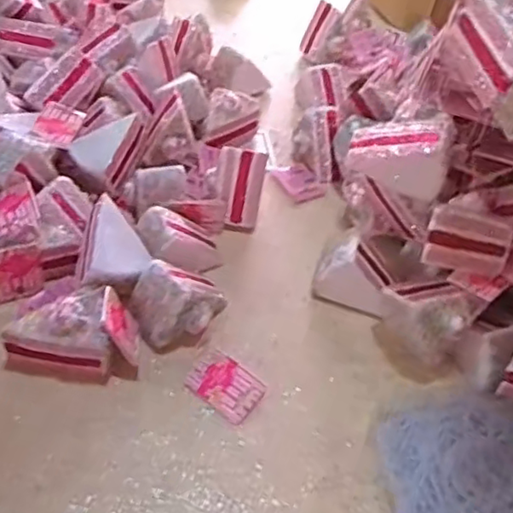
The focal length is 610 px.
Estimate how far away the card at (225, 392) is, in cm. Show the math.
Edges: (198, 362), (255, 408)
Real size ≈ 6.3 cm
Size in pixels = √((255 − 198)² + (408 − 362)²) = 73 px
Distance from the camera = focal length × real size ÷ size in pixels = 610 × 6.3 ÷ 73 = 52.6 cm
